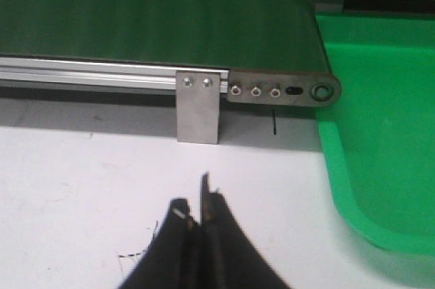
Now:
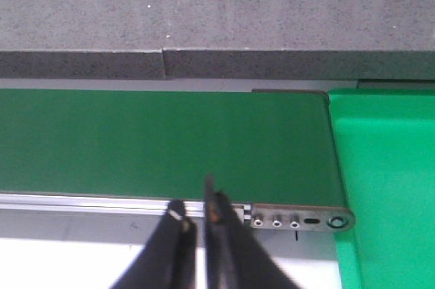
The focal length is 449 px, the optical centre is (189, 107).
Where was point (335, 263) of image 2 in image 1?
[318, 152]
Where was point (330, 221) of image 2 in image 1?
[314, 91]
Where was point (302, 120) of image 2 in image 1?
[286, 13]
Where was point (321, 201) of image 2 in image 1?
[305, 68]
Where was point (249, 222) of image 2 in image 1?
[226, 92]
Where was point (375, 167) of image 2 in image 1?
[359, 80]
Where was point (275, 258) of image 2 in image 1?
[251, 147]
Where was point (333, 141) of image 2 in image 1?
[318, 29]
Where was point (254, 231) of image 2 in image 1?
[230, 125]
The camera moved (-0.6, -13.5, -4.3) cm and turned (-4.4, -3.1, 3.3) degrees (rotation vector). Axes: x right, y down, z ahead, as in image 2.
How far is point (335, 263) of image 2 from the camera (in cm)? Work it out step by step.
Match in image 1: (318, 152)
Lens distortion: small
Corrected for the turn = (318, 152) rotated by (4.4, 3.1, -3.3) degrees = (346, 110)
Disparity in y = 110 - 263 = -153 px
Pixels from centre = 110 - 107 = 3 px
Depth = (focal length * move down - pixels from centre * move ahead) / disparity = (449 * (-13.5) - 3 * (-4.3)) / (-153) = (-6061.5 - (-12.9)) / (-153) = -6048.6 / (-153) = 39.5 cm
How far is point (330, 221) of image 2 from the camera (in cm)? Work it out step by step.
Match in image 1: (314, 91)
Lens distortion: small
Corrected for the turn = (314, 91) rotated by (4.4, 3.1, -3.3) degrees = (339, 48)
Disparity in y = 48 - 221 = -173 px
Pixels from centre = 48 - 107 = -59 px
Depth = (focal length * move down - pixels from centre * move ahead) / disparity = (449 * (-13.5) - (-59) * (-4.3)) / (-173) = (-6061.5 - 253.7) / (-173) = -6315.2 / (-173) = 36.5 cm
